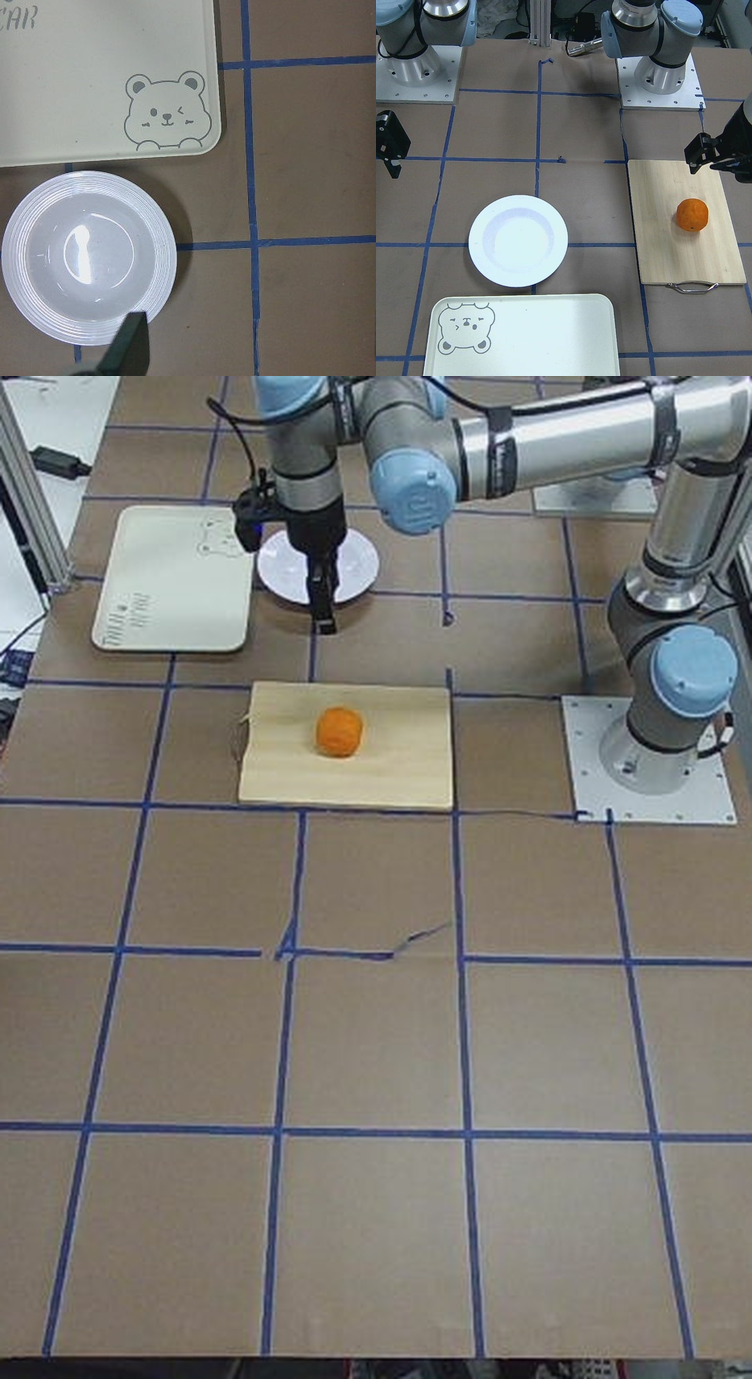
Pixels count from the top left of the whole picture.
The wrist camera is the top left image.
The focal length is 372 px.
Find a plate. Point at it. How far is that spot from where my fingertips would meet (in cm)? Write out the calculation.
Where the fingertips would meet: pixel (260, 319), depth ≈ 16.0 cm
Plate: pixel (90, 257), depth ≈ 49.7 cm
Forward = object depth − fingertip depth = 49.7 − 16.0 = 33.7 cm
Right of the fingertips ≈ -20.4 cm
Down from the fingertips ≈ 4.3 cm
Distance = √(forward² + right² + down²) = √(33.7² + (-20.4)² + 4.3²) = 39.6 cm
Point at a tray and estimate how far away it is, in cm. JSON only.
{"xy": [78, 87], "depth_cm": 49.2}
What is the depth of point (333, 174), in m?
0.498
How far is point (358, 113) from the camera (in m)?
0.495
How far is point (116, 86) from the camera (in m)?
0.492
